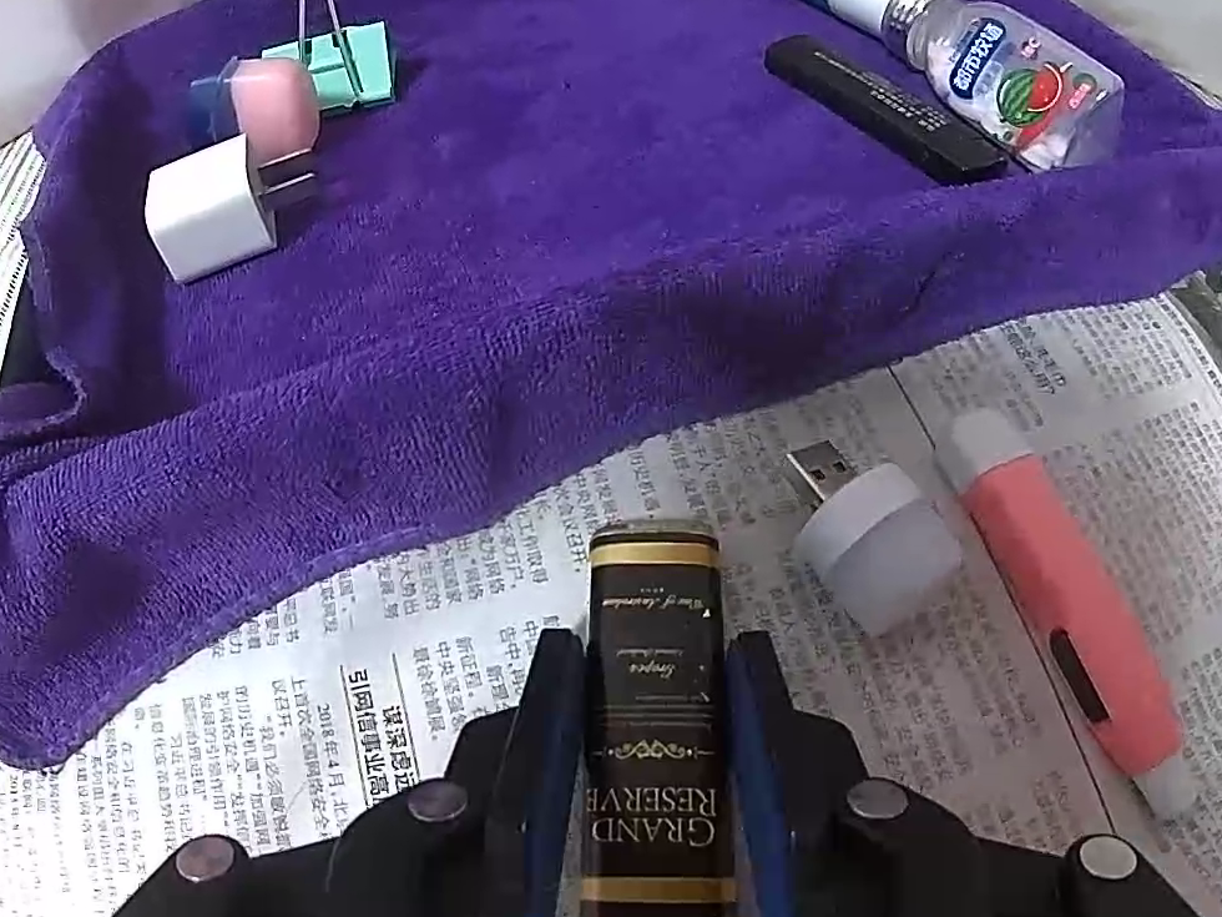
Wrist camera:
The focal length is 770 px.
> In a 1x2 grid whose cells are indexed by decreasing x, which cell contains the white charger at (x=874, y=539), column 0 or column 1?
column 0
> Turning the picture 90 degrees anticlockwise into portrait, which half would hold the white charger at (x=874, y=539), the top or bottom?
top
